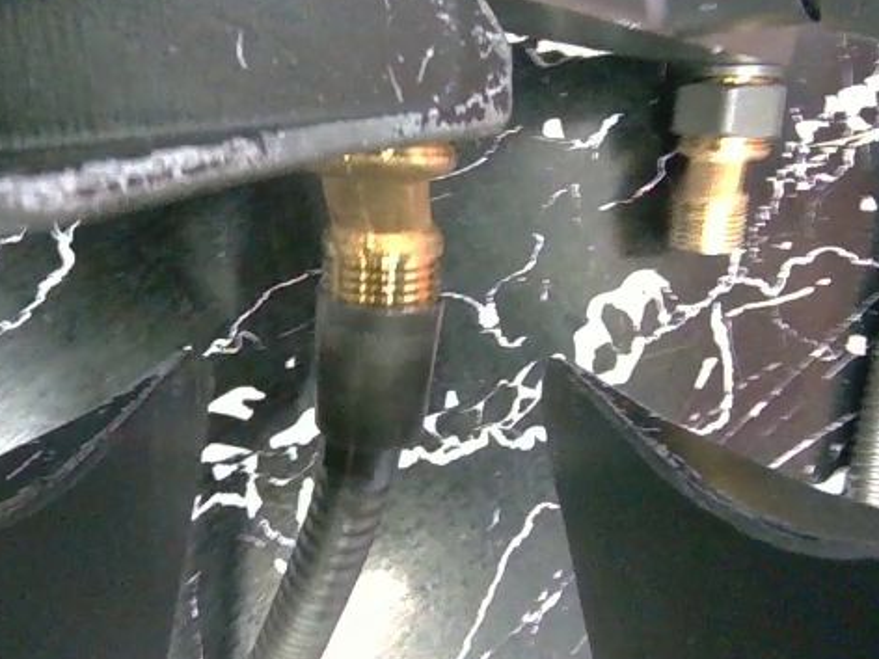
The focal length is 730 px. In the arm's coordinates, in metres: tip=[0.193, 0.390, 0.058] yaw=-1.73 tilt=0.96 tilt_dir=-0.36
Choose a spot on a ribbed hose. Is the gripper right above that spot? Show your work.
Ribbed hose: at (351, 494)
Spot straight below the gripper: (373, 374)
Gap right in the picture ≈ -0.009 m
Gap up in the picture ≈ -0.020 m
Picture right, in the arm's axes = (cos(yaw), sin(yaw)) = (cos(-1.73), sin(-1.73)) = (-0.159, -0.987)
Picture up, in the arm's axes = (-sin(yaw), cos(yaw)) = (0.987, -0.159)
Move = gap right × picture right + gap up × picture up = -0.009 × (-0.159, -0.987) + (-0.020) × (0.987, -0.159) = (-0.018, 0.012) m
Goal = tip + move = (0.193, 0.390) + (-0.018, 0.012) = (0.175, 0.402) m
Distance to move = √((-0.018)² + 0.012²) = 0.022 m
Lined up (within 0.02 m)? 0.022 ≥ 0.02, so no
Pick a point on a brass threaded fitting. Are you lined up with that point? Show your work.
Brass threaded fitting: at (706, 226)
Spot straight below the gripper: (373, 374)
Gap right in the picture ≈ 0.110 m
Gap up in the picture ≈ 0.038 m
Picture right, in the arm's axes = (cos(yaw), sin(yaw)) = (cos(-1.73), sin(-1.73)) = (-0.159, -0.987)
Picture up, in the arm's axes = (-sin(yaw), cos(yaw)) = (0.987, -0.159)
Move = gap right × picture right + gap up × picture up = 0.110 × (-0.159, -0.987) + 0.038 × (0.987, -0.159) = (0.020, -0.115) m
Goal = tip + move = (0.193, 0.390) + (0.020, -0.115) = (0.213, 0.275) m
Distance to move = √(0.020² + (-0.115)²) = 0.117 m
Lined up (within 0.02 m)? 0.117 ≥ 0.02, so no
